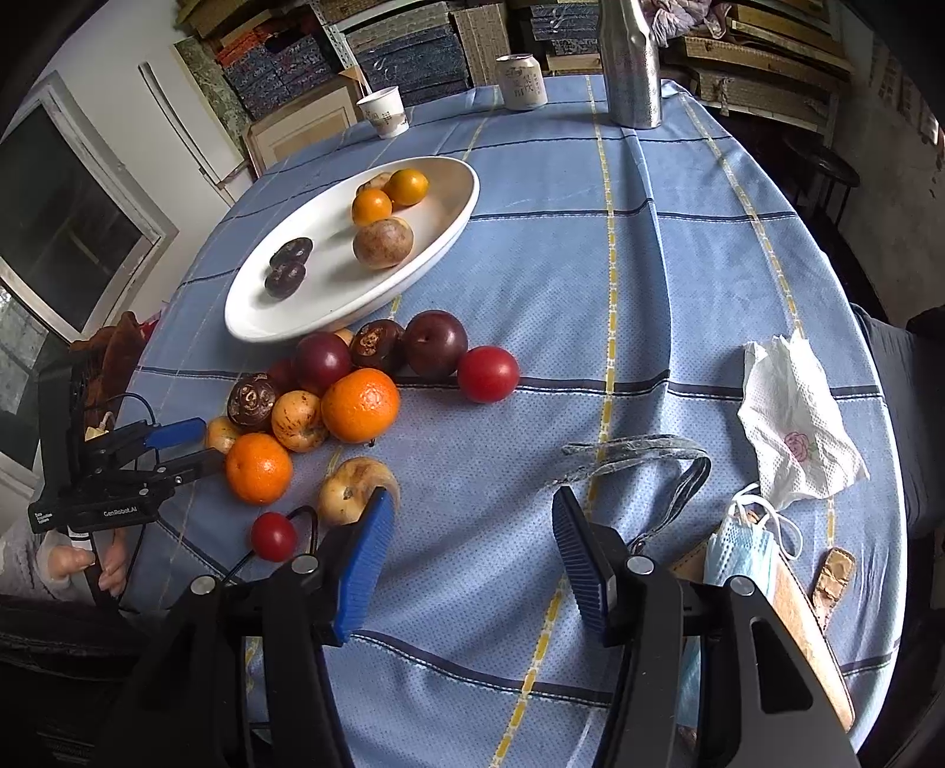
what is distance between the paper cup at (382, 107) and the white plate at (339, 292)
406 millimetres
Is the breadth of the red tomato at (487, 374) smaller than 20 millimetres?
No
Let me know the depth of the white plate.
269 millimetres
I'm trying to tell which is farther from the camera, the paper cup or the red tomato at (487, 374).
The paper cup
